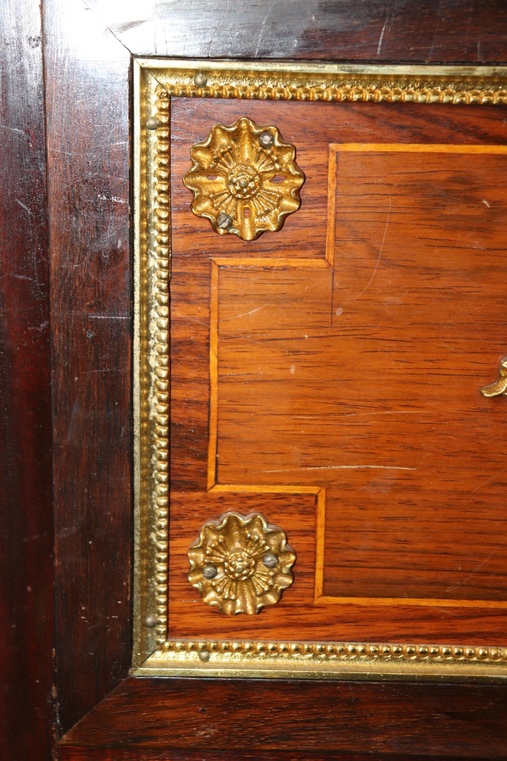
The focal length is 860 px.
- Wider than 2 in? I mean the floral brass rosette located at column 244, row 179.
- no
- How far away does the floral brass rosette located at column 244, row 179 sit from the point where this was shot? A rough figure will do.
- 11 in
